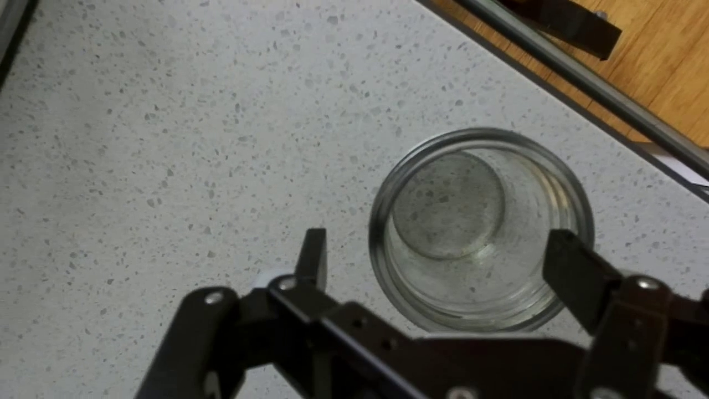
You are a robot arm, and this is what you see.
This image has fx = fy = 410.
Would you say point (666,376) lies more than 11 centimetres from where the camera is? Yes
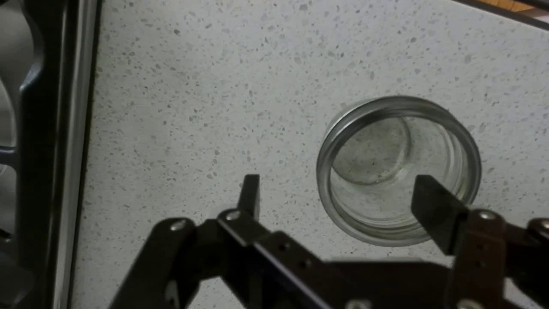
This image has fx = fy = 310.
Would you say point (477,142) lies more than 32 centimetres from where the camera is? No
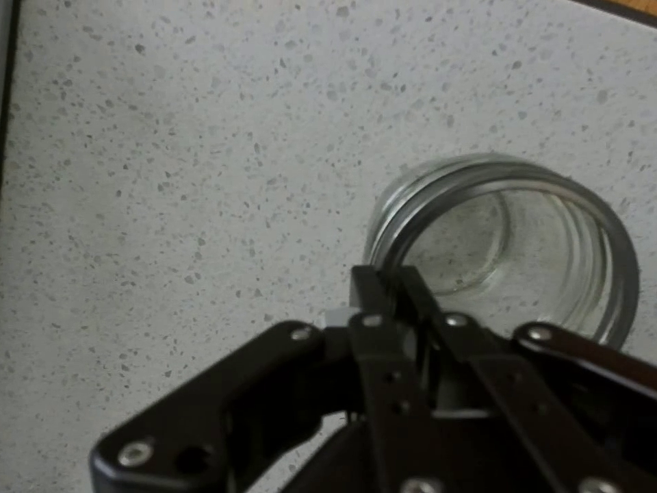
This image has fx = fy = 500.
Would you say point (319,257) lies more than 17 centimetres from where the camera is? Yes
